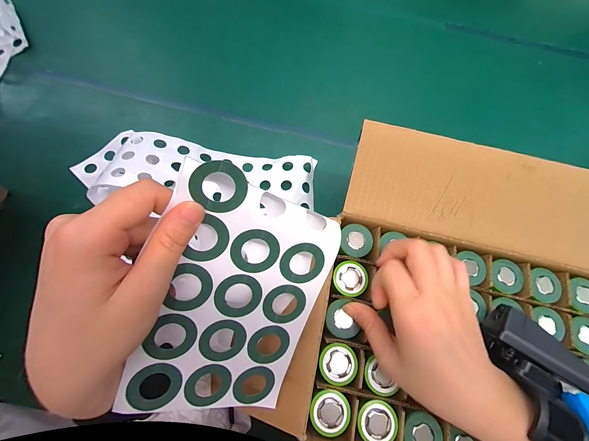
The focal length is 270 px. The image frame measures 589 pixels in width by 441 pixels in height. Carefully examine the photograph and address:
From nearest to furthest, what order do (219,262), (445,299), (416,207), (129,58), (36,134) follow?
(219,262) → (445,299) → (416,207) → (36,134) → (129,58)

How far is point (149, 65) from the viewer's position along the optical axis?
490 millimetres

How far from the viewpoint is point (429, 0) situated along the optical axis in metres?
0.539

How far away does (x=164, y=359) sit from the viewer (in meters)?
0.172

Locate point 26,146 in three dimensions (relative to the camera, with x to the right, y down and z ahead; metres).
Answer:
(-0.446, -0.124, 0.448)

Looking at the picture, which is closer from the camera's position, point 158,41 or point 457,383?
point 457,383

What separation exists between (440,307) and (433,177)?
0.127 m

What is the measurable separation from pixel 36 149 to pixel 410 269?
1.971 feet

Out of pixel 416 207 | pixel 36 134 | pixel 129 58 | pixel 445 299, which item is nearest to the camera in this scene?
pixel 445 299

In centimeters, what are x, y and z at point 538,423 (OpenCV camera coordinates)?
(15.0, 12.5, 16.5)

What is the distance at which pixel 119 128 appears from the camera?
0.448 metres

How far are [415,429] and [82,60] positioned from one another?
719 mm

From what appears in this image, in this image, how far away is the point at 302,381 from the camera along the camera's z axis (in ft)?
0.713

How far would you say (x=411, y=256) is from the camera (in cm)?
20.6

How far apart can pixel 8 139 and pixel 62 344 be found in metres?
0.524

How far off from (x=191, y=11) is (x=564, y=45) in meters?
0.749

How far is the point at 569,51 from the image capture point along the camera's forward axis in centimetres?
54.7

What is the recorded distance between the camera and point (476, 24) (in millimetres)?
539

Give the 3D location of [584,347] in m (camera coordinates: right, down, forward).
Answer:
(0.262, 0.115, 0.243)

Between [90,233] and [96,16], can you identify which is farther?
[96,16]

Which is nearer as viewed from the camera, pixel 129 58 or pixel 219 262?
pixel 219 262

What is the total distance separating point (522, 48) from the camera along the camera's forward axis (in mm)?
538
